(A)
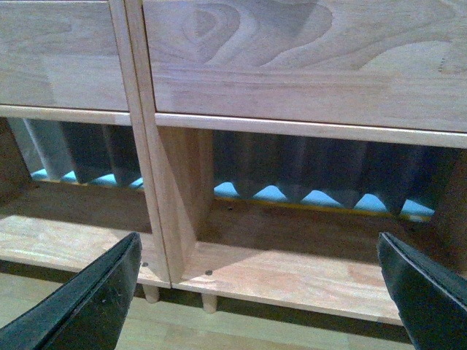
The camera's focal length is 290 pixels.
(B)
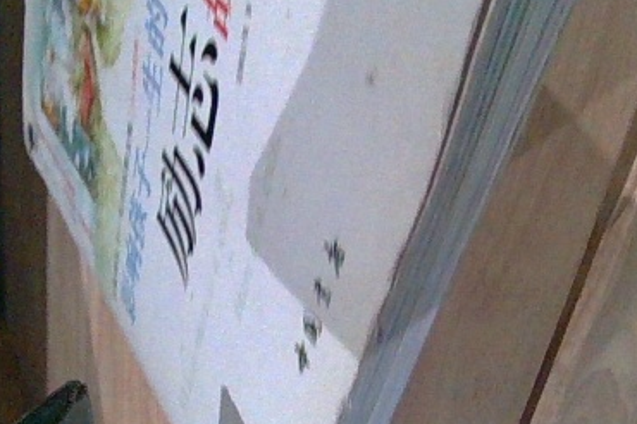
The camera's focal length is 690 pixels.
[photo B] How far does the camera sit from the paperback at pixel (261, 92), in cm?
About 11.2 centimetres.
